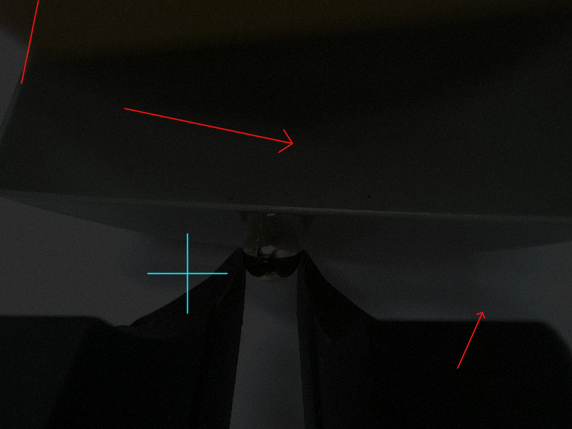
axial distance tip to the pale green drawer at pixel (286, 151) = 7.4 cm
